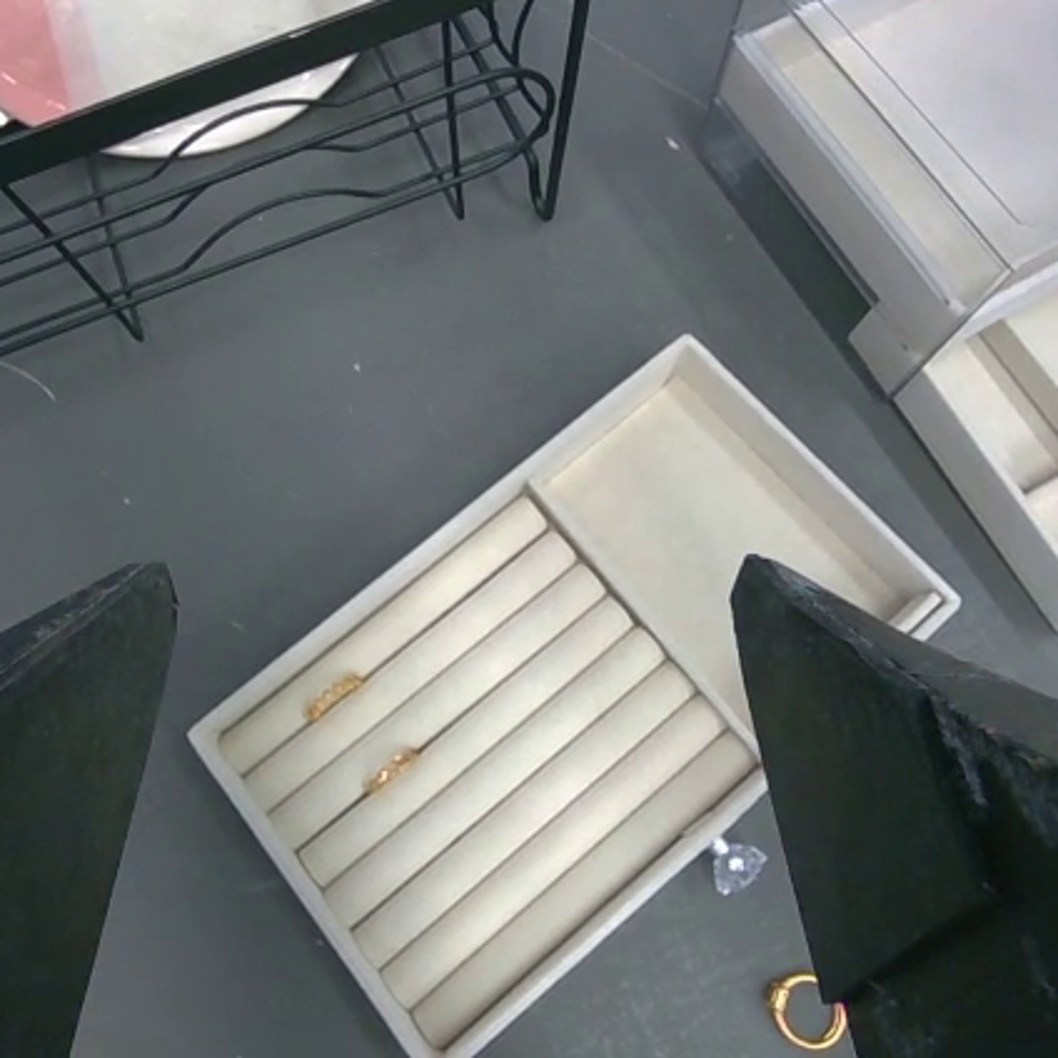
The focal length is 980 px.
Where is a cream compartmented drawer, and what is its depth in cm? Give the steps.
Location: (475, 769)
Edge pixels: (310, 912), (818, 461)
Span in the image = √((818 - 310)² + (912 - 461)²) = 679 px
Real span ≈ 23.0 cm
Depth = focal length × real span / span in the image = 980 × 23.0 / 679 = 33.2 cm
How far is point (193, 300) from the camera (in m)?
0.410
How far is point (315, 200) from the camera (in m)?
0.422
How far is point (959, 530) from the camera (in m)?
0.358
